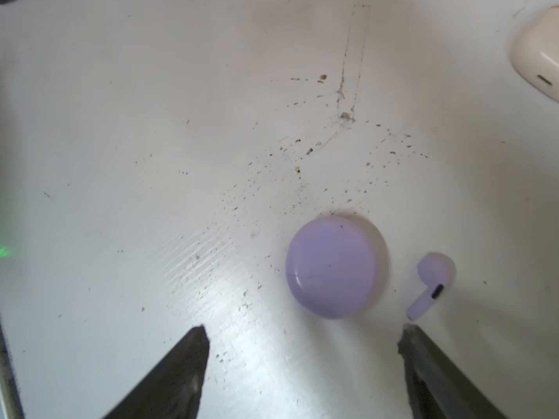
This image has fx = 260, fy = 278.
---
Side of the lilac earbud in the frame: right.
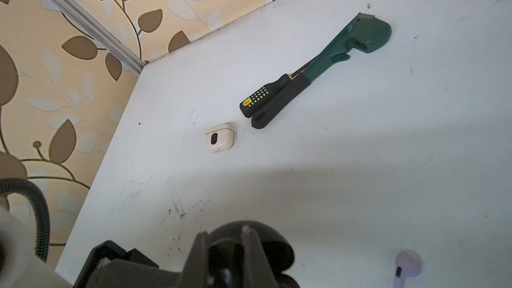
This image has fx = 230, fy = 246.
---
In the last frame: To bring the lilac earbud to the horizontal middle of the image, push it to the left.
